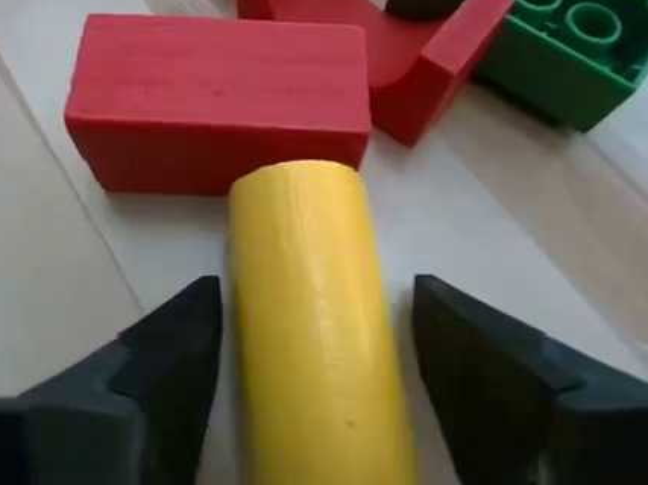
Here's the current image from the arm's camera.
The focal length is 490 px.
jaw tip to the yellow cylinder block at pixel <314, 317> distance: 2.3 centimeters
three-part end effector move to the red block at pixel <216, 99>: left by 2.0 centimeters, up by 4.3 centimeters and forward by 0.4 centimeters
